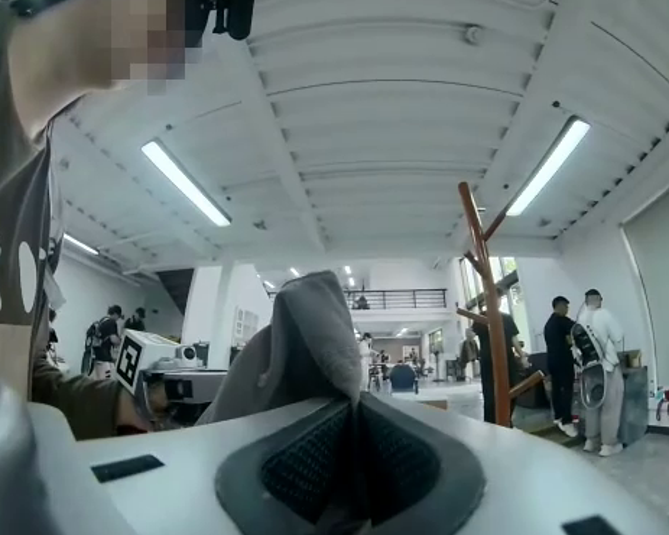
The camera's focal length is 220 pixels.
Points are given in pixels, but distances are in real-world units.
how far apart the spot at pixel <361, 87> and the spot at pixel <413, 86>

Taking depth into account, the spot at pixel <361, 87> and the spot at pixel <413, 86> are 0.36 metres apart.

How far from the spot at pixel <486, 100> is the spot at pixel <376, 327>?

Measured point to point, the spot at pixel <376, 327> and the spot at pixel <486, 100> are 5.31 metres apart.

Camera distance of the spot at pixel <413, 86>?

The spot at pixel <413, 86> has a depth from the camera of 1.23 metres.

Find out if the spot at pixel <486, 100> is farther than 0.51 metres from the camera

Yes

